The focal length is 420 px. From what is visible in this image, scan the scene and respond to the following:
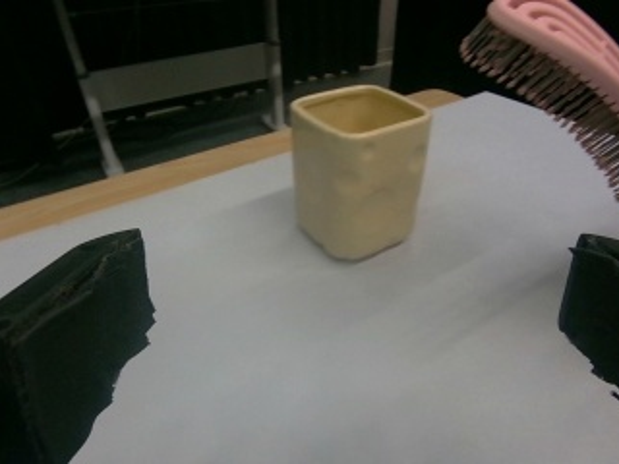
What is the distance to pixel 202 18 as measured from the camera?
67.56 inches

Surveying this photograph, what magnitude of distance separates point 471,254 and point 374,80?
2.295 metres

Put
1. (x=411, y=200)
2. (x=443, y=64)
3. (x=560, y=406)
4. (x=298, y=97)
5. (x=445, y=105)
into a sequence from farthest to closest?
1. (x=298, y=97)
2. (x=443, y=64)
3. (x=445, y=105)
4. (x=411, y=200)
5. (x=560, y=406)

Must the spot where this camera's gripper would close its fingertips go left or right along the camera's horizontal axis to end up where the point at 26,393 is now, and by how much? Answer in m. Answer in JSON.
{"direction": "left", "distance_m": 0.051}

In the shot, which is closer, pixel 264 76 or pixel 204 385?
pixel 204 385

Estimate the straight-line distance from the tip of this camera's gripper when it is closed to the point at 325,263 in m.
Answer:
0.226

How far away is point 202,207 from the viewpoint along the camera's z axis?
1.320 ft

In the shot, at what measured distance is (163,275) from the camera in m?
0.328

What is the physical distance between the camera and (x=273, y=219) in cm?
38.5

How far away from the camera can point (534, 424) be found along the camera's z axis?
0.228 meters

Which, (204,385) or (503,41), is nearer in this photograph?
(503,41)

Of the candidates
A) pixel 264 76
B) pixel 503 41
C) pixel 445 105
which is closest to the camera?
pixel 503 41

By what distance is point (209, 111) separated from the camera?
216.9 cm

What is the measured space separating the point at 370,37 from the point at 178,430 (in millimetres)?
2574

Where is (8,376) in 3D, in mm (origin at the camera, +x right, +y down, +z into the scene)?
(-41, 20, 57)

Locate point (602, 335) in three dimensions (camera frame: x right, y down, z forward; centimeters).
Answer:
(5.6, 2.0, 7.9)

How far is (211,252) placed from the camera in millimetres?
348

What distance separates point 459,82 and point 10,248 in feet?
4.339

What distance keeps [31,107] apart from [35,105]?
0.014 meters

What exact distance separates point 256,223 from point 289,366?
0.154 meters

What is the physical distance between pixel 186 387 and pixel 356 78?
2.467 m

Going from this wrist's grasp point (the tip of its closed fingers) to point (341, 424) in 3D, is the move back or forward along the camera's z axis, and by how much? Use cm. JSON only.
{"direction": "forward", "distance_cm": 12.0}

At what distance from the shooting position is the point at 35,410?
0.060 metres

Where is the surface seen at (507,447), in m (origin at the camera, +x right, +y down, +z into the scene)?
(0.105, 0.114, 0.219)

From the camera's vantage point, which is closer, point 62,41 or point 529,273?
point 529,273

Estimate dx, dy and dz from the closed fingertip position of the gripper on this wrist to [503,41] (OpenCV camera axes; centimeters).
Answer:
(7.0, -8.2, 6.3)

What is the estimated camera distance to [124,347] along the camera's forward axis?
81 millimetres
